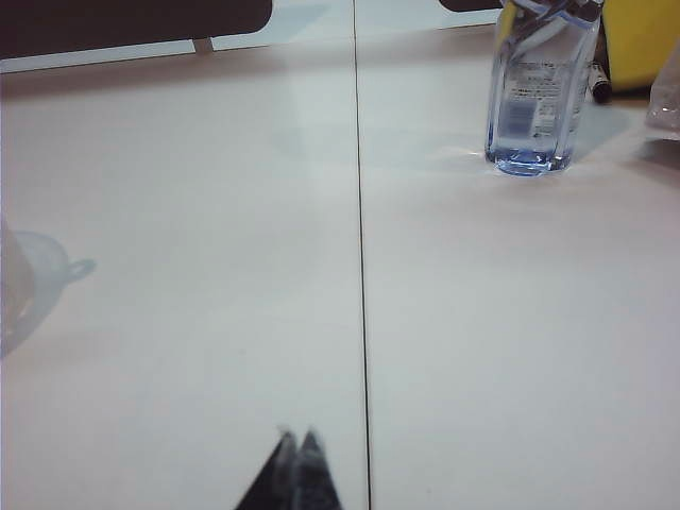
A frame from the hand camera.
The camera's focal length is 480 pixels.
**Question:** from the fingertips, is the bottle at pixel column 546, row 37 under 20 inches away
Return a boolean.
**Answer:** true

